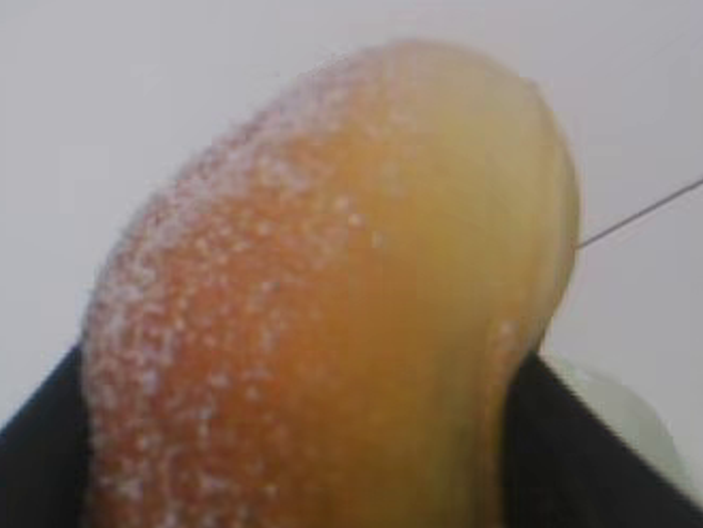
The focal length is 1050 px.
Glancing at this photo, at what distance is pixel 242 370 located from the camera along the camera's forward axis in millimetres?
98

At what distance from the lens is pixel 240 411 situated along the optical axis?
0.319 feet

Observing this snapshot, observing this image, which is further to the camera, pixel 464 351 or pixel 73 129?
pixel 73 129

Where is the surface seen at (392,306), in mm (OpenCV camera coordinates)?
(4, 4, 102)

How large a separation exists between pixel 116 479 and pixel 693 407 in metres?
0.278

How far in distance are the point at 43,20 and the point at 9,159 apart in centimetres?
9.7

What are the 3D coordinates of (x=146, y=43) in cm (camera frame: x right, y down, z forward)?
(-10.3, -11.1, 51.7)

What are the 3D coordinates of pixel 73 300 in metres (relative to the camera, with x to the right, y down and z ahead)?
(-0.117, 0.015, 0.439)

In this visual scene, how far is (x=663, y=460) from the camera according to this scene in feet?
0.954

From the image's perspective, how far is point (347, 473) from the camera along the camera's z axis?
3.85 inches

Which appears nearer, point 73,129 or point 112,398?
point 112,398

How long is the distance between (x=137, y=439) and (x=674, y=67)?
36.3 cm

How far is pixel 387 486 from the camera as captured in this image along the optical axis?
9.9 cm

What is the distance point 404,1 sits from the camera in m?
0.482

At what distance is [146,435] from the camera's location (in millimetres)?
99

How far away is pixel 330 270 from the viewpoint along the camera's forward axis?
0.335ft

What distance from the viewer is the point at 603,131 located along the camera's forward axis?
411 mm

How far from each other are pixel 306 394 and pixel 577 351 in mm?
282

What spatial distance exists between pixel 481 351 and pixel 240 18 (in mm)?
426

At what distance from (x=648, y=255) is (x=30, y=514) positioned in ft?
1.052
